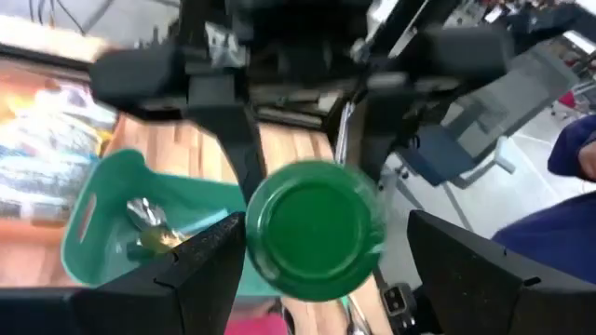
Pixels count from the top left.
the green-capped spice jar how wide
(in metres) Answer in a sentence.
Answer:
It's about 0.042 metres across.
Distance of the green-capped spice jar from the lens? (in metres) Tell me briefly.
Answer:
Looks like 0.090 metres.
